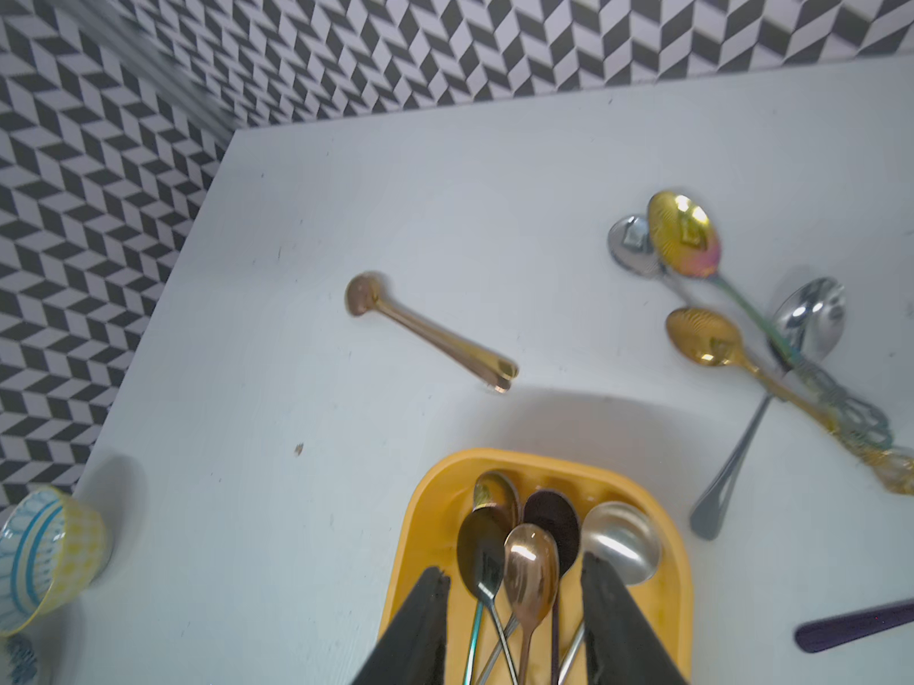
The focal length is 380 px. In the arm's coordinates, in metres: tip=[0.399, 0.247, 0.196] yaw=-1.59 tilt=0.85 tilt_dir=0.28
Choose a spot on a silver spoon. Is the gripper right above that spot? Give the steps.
Silver spoon: at (620, 536)
Going straight down, the gripper lands at: (573, 531)
Offset right in the picture ≈ 0.027 m
Offset up in the picture ≈ -0.001 m
Picture right, in the arm's axes = (cos(yaw), sin(yaw)) = (cos(-1.59), sin(-1.59)) = (-0.019, -1.000)
Picture up, in the arm's axes = (-sin(yaw), cos(yaw)) = (1.000, -0.019)
Move = offset right * picture right + offset up * picture up = 0.027 * (-0.019, -1.000) + (-0.001) * (1.000, -0.019) = (-0.002, -0.027) m
New position = tip + move = (0.399, 0.247) + (-0.002, -0.027) = (0.397, 0.220) m
Length of the move = sqrt((-0.002)^2 + (-0.027)^2) = 0.027 m
Lined up (within 0.02 m)? 0.027 >= 0.02, so no
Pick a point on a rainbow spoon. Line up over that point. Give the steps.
Rainbow spoon: at (681, 229)
Going straight down, the gripper lands at: (573, 531)
Offset right in the picture ≈ 0.091 m
Offset up in the picture ≈ 0.192 m
Picture right, in the arm's axes = (cos(yaw), sin(yaw)) = (cos(-1.59), sin(-1.59)) = (-0.019, -1.000)
Picture up, in the arm's axes = (-sin(yaw), cos(yaw)) = (1.000, -0.019)
Move = offset right * picture right + offset up * picture up = 0.091 * (-0.019, -1.000) + 0.192 * (1.000, -0.019) = (0.190, -0.095) m
New position = tip + move = (0.399, 0.247) + (0.190, -0.095) = (0.589, 0.152) m
Length of the move = sqrt(0.190^2 + (-0.095)^2) = 0.212 m
Already lined up (within 0.02 m)? 0.212 >= 0.02, so no
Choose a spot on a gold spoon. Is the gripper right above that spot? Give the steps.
Gold spoon: at (365, 295)
Going straight down, the gripper lands at: (573, 531)
Offset right in the picture ≈ -0.183 m
Offset up in the picture ≈ 0.188 m
Picture right, in the arm's axes = (cos(yaw), sin(yaw)) = (cos(-1.59), sin(-1.59)) = (-0.019, -1.000)
Picture up, in the arm's axes = (-sin(yaw), cos(yaw)) = (1.000, -0.019)
Move = offset right * picture right + offset up * picture up = -0.183 * (-0.019, -1.000) + 0.188 * (1.000, -0.019) = (0.191, 0.179) m
New position = tip + move = (0.399, 0.247) + (0.191, 0.179) = (0.590, 0.426) m
Length of the move = sqrt(0.191^2 + 0.179^2) = 0.262 m
Lined up (within 0.02 m)? 0.262 >= 0.02, so no
